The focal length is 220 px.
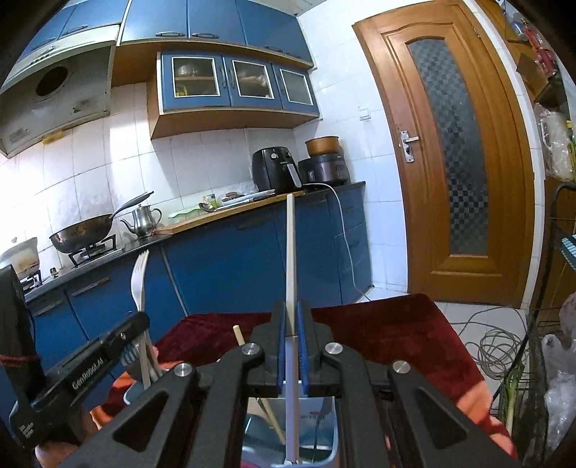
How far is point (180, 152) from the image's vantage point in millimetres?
1066

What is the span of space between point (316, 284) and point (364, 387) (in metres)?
1.096

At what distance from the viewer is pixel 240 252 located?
0.828m

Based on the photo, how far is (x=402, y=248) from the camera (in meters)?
1.325

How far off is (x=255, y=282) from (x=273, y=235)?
208mm

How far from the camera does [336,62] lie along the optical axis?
1091 millimetres

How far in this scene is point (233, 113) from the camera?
3.287 ft

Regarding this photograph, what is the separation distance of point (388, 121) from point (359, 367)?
4.505 feet

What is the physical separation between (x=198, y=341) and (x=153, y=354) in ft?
0.752

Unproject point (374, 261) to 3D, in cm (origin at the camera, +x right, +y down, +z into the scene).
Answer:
(62.2, 8.1, 151.7)

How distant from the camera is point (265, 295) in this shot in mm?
922

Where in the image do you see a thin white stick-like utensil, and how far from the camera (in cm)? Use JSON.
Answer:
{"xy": [291, 252], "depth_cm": 14.0}

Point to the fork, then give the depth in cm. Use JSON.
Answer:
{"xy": [138, 280], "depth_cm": 18.4}

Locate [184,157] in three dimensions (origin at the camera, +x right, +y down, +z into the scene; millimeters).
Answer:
(-599, -532, 1086)

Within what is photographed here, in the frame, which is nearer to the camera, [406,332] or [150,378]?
[150,378]

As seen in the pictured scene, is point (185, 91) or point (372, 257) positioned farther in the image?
point (372, 257)

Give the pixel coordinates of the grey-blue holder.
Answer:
(324, 432)

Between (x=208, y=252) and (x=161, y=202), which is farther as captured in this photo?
(x=161, y=202)

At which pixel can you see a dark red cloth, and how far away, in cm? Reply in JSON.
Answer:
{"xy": [377, 324], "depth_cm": 33.6}

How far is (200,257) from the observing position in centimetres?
72.0

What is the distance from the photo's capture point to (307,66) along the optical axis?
1196 mm
